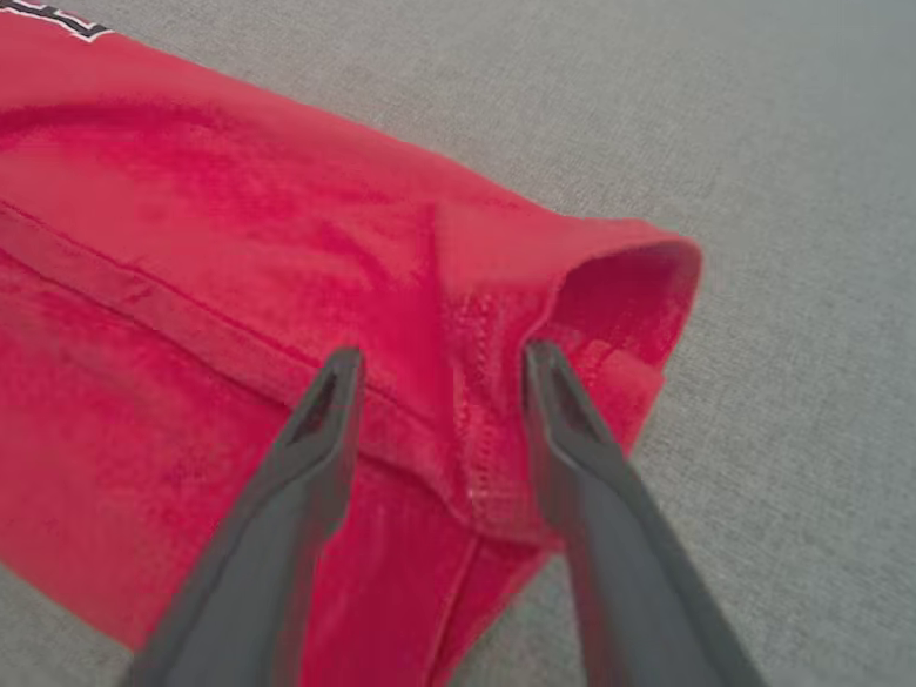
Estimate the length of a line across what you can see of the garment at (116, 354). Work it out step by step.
Actual span ≈ 15.8 cm
Endpoints: (30, 580), (223, 76)
Span in the image = √((223 - 30)² + (580 - 76)²) = 540 px
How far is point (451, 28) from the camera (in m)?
0.23
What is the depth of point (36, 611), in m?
0.14
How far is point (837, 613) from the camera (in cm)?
12.5
